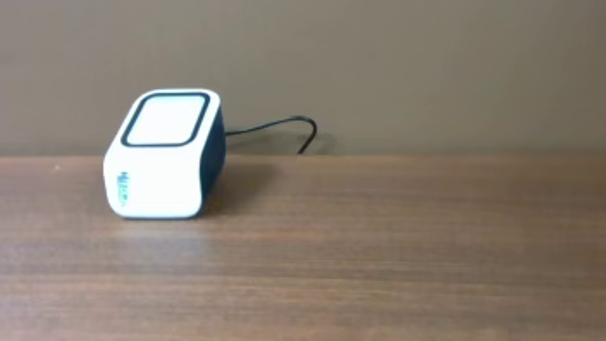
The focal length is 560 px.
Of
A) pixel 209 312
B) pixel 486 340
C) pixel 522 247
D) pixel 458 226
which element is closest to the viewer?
pixel 486 340

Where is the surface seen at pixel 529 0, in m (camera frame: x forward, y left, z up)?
(0.537, -0.229, 0.172)

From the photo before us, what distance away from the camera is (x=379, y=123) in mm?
626

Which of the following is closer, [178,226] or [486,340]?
[486,340]

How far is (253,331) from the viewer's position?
0.384 m

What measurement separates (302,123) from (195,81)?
0.412 feet

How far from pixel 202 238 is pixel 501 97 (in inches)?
13.52

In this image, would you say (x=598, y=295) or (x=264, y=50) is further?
(x=264, y=50)

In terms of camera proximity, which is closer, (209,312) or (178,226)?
(209,312)

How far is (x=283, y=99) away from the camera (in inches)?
24.95

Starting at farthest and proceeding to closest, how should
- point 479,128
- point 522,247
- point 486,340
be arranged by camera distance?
point 479,128, point 522,247, point 486,340

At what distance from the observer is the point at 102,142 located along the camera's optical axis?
2.292 ft

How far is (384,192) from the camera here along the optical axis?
1.785 feet

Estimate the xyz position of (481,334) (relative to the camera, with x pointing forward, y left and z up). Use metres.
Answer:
(0.354, -0.117, -0.108)

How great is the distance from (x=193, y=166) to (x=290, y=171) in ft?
0.402

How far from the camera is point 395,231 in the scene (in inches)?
18.78

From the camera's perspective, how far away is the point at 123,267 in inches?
18.58

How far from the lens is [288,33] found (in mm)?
599

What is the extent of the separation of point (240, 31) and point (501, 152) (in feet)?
1.044

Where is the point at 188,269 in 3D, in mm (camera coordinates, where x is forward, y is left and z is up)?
(459, 88, -78)

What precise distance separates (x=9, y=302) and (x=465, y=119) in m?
0.453

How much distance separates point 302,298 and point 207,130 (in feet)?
0.665

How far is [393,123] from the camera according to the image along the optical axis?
2.043 ft
